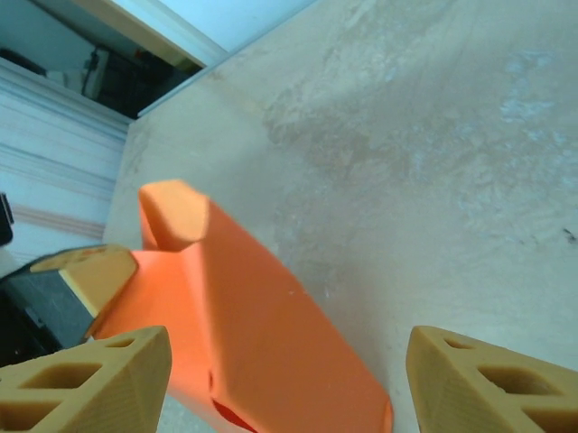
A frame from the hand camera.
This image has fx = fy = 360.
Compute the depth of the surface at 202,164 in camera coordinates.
About 533 mm from the camera.
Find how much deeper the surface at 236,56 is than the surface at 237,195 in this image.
99 mm.
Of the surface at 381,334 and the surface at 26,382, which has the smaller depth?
The nearer one is the surface at 26,382.
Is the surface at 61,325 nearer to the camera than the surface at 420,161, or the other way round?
The surface at 61,325.
